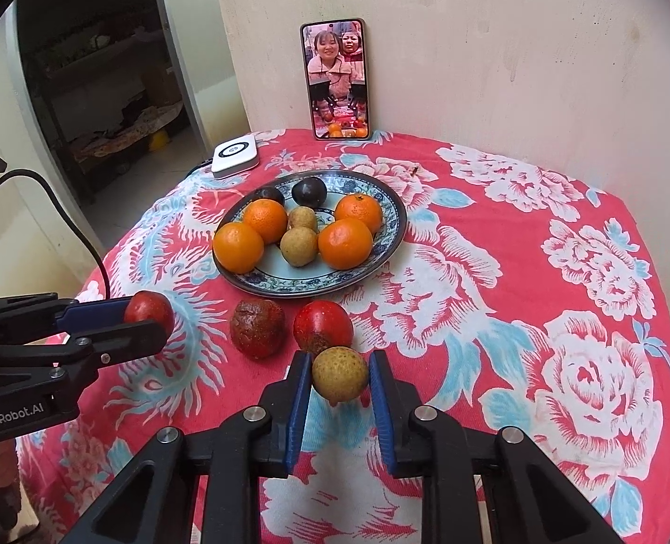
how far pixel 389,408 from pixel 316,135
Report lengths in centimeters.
~35.2 centimeters
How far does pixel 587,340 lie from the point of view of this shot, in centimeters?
~13.0 centimeters
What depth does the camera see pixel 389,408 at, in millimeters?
~81 millimeters
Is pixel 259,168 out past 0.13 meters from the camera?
yep
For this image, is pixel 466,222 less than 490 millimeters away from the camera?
yep
